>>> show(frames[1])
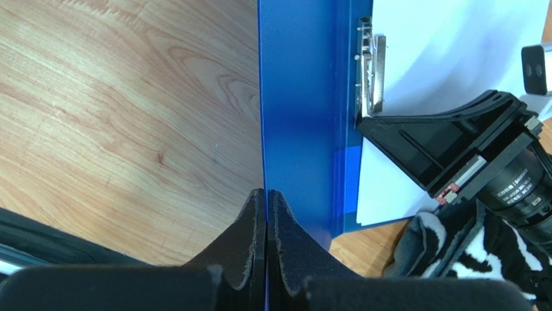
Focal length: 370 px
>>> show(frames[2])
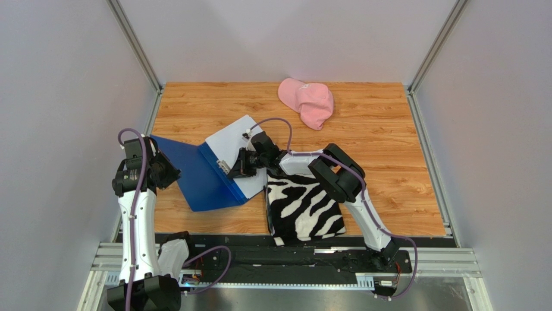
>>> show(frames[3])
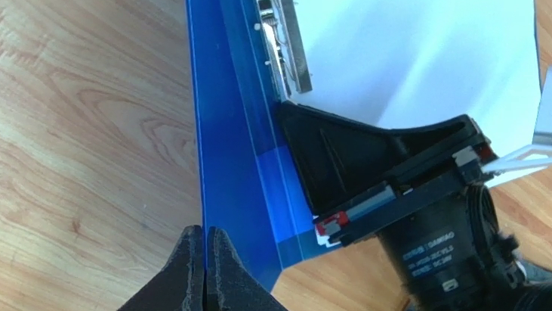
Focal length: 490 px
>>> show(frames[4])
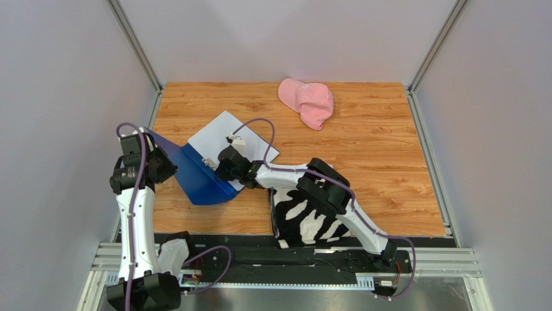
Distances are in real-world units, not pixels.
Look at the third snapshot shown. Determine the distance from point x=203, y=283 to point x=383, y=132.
approx. 23.0 cm

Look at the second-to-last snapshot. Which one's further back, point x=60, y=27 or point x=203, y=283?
point x=60, y=27

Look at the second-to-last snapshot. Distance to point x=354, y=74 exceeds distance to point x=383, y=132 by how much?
approx. 5.7 cm

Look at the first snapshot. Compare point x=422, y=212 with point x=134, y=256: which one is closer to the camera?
point x=134, y=256

